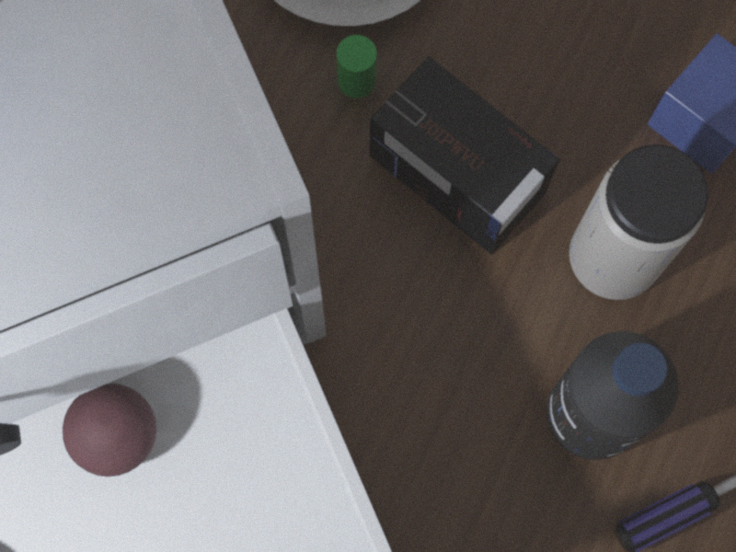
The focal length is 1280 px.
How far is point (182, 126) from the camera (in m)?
0.64
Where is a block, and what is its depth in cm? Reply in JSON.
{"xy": [702, 106], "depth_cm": 91.7}
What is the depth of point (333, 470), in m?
0.89
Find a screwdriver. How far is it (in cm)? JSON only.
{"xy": [671, 514], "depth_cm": 87.8}
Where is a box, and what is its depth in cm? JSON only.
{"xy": [460, 155], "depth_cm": 89.2}
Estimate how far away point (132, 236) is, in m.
0.63
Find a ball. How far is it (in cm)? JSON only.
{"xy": [109, 430], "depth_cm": 83.5}
